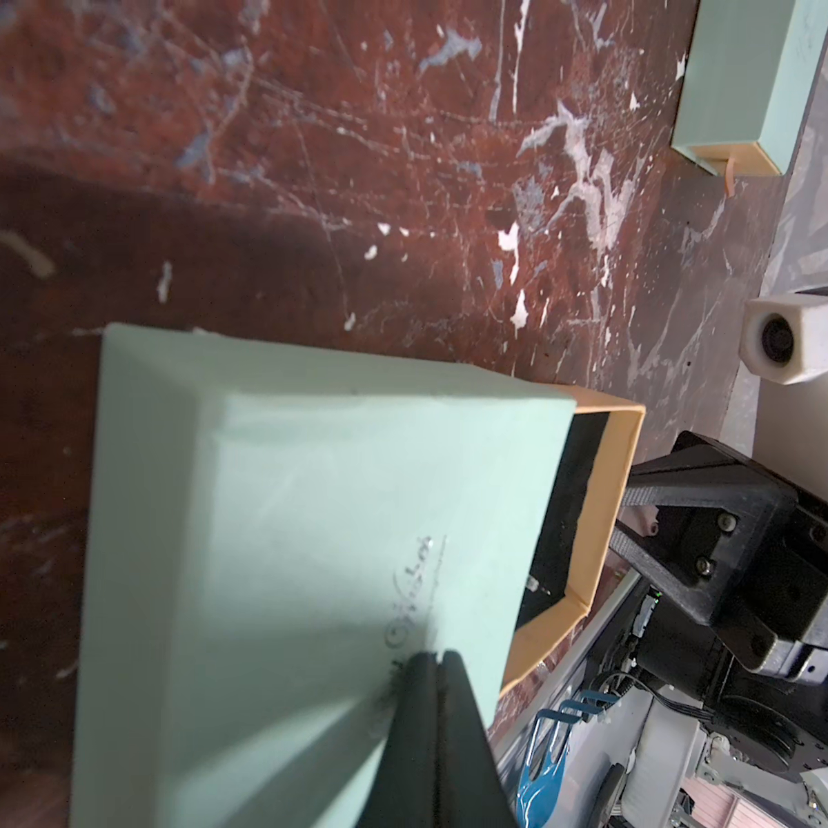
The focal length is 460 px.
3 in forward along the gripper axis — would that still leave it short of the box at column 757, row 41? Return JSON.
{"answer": true}
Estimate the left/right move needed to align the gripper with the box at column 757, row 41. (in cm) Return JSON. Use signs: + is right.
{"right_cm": 13.0}
